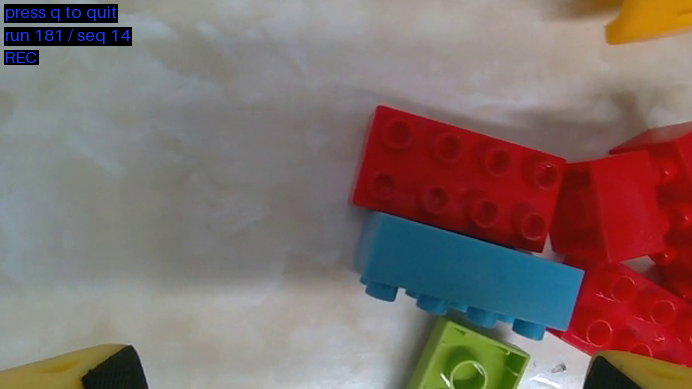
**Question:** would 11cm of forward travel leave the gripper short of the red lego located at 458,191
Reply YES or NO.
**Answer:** NO

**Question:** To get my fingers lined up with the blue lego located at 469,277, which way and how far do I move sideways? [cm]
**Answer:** right: 3.1

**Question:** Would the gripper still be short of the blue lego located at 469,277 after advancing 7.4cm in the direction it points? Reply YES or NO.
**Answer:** NO

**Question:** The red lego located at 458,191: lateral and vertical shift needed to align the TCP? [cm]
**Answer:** right: 3.0, up: 1.5

